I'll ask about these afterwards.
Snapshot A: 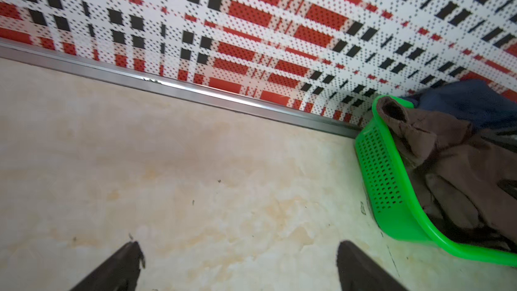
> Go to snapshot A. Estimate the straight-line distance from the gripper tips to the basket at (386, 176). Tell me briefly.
Estimated at 0.345 metres.
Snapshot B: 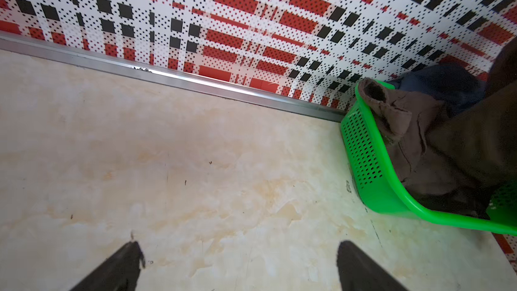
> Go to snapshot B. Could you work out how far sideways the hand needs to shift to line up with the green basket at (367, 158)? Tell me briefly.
Roughly 0.227 metres right.
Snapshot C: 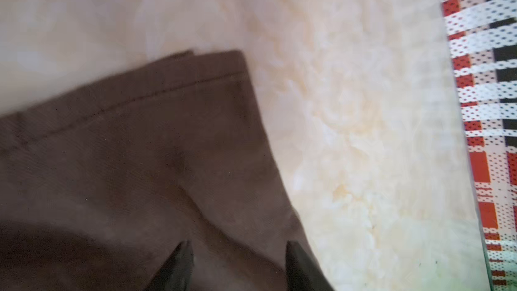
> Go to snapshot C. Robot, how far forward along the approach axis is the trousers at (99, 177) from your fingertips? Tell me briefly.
About 0.025 metres, forward only.
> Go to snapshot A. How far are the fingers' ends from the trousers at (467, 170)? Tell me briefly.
The fingertips are 0.447 metres from the trousers at (467, 170).
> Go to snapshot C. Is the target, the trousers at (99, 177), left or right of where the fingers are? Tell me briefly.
Left for the trousers at (99, 177).
